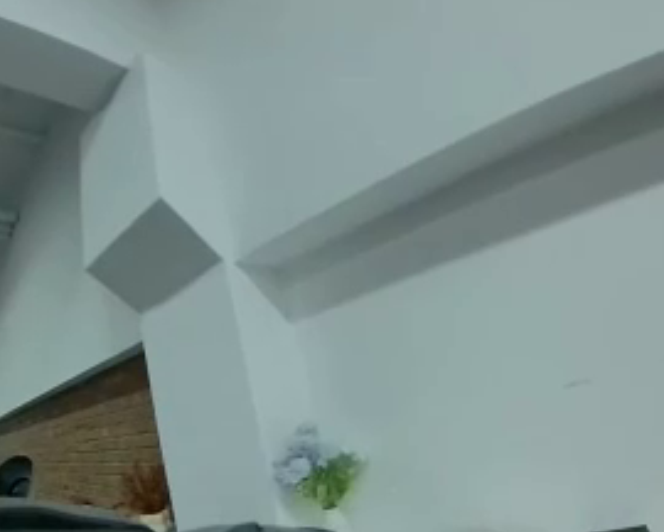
1. From this vantage point, how far off is the spot at (87, 99)?
A: 0.999 m
B: 2.079 m
A: 0.999 m
2. Which is farther away in this picture, the spot at (407, 294) or the spot at (153, 309)?
A: the spot at (407, 294)
B: the spot at (153, 309)
B: the spot at (153, 309)
3. As seen in the photo, which lies farther from the camera: the spot at (286, 48) or the spot at (23, 139)?
A: the spot at (23, 139)
B: the spot at (286, 48)
A: the spot at (23, 139)
4. whether the spot at (239, 109) is farther from the viewer than the spot at (480, 476)
A: No
B: Yes
B: Yes
